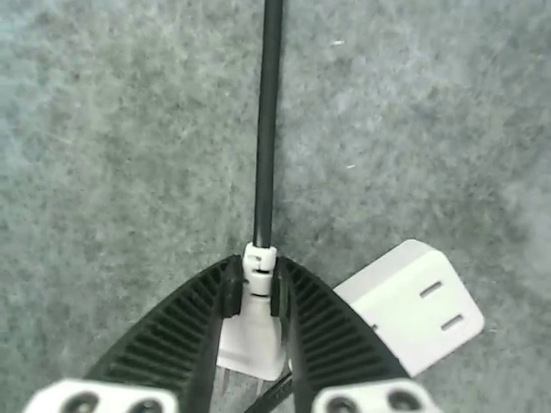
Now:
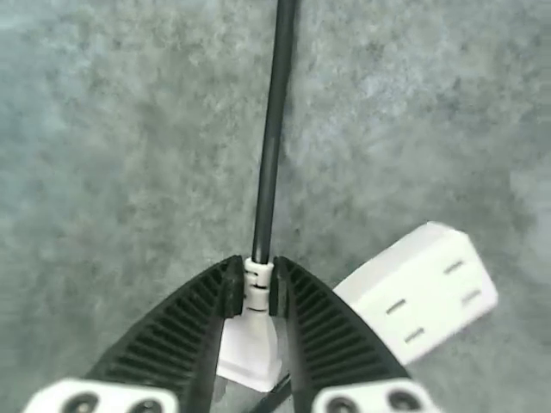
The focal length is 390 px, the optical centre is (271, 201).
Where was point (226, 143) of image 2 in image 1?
[197, 168]
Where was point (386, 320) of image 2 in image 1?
hidden
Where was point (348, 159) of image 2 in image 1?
[324, 179]
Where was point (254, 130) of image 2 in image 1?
[223, 155]
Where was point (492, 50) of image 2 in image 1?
[466, 56]
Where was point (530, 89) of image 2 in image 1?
[511, 93]
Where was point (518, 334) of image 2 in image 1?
[523, 353]
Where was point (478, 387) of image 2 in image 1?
out of view
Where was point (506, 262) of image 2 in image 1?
[503, 277]
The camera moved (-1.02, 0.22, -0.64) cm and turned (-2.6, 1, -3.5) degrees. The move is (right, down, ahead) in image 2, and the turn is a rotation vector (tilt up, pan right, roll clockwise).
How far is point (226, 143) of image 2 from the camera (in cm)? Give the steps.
Match in image 1: (197, 168)
Lens distortion: small
With the camera's turn undone = (197, 168) rotated by (2.6, -1, 3.5) degrees = (192, 145)
Parallax in x = 192 − 226 = -34 px
Pixels from centre = 192 − 271 = -79 px
Depth = (focal length × move right − pixels from centre × move ahead) / parallax = (390 × (-1.02) − (-79) × (-0.64)) / (-34) = (-397.8 − 50.56) / (-34) = -448.36 / (-34) = 13.2 cm
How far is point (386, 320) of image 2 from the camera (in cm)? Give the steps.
Match in image 1: hidden, so can't triangulate
Depth ≈ 11.8 cm
